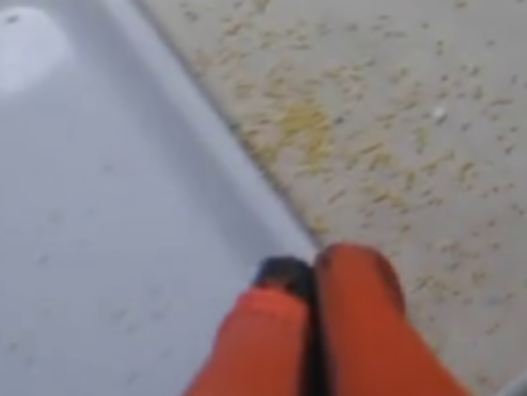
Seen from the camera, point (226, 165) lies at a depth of 9.1 inches.
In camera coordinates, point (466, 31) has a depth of 9.2 inches.
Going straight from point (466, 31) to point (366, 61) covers 1.1 inches.
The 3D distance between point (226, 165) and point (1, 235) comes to 2.3 inches.
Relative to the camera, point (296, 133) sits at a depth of 9.3 inches.
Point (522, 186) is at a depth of 9.1 inches.
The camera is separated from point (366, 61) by 9.3 inches.
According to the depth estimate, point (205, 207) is 9.3 inches from the camera.
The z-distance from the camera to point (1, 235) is 9.5 inches.
